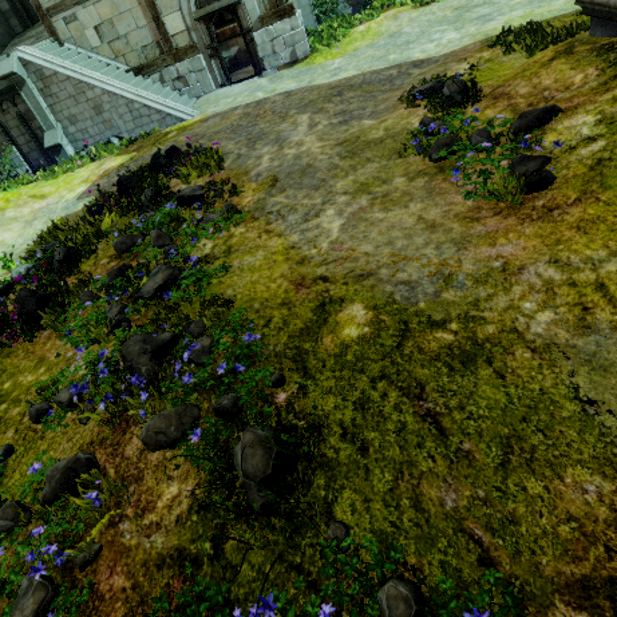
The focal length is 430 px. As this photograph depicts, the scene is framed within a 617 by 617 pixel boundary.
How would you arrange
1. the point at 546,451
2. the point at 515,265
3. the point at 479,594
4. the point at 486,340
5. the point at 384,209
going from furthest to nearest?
1. the point at 384,209
2. the point at 515,265
3. the point at 486,340
4. the point at 546,451
5. the point at 479,594

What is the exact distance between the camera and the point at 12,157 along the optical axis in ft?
48.4

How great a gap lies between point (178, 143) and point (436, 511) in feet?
38.2

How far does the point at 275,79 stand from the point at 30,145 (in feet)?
30.7

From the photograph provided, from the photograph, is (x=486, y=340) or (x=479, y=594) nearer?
(x=479, y=594)

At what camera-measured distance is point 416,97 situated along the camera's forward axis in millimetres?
8198

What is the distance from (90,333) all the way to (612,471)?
5235 millimetres

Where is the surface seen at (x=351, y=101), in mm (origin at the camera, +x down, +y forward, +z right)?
(-5026, 10051, 1000)

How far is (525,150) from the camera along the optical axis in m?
5.45

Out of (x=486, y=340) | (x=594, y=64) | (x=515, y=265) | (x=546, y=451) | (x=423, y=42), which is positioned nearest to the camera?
(x=546, y=451)

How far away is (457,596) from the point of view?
2471 mm

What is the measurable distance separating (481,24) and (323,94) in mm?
4601

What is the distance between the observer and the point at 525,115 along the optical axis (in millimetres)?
5729

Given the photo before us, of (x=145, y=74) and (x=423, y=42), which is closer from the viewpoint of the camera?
(x=423, y=42)

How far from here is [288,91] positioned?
40.5 ft

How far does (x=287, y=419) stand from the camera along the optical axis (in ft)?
12.0

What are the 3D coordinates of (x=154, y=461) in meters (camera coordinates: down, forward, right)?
(1.30, 3.72, -1.35)

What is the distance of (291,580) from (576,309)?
293cm

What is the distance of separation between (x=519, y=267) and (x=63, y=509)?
4.51 m

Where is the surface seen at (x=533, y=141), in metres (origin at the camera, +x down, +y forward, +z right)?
(-2.11, 5.48, 2.77)

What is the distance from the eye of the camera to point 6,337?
5701mm

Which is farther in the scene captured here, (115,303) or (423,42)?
(423,42)

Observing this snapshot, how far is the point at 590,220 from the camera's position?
4134mm
